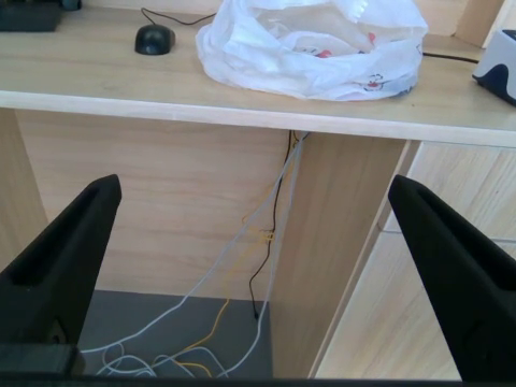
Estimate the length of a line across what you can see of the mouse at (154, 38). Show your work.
Actual size ≈ 5.7 cm
Opposite edges: (136, 37), (174, 41)
Apparent size = sqrt((174 - 136)^2 + (41 - 37)^2) = 38 px
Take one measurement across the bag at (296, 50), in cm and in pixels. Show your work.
Actual size ≈ 30.2 cm
Opposite edges: (198, 50), (420, 50)
Apparent size = 420 - 198 = 222 px
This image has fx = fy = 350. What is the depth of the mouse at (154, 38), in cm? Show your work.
Depth = focal length * actual size / apparent size = 350 * 5.7 / 38 = 52.5 cm
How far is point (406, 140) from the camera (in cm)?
40.9
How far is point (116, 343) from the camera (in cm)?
120.1
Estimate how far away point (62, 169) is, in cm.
102.5
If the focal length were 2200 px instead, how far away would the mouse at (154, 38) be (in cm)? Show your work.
Depth = focal length * actual size / apparent size = 2200 * 5.7 / 38 = 330.0 cm
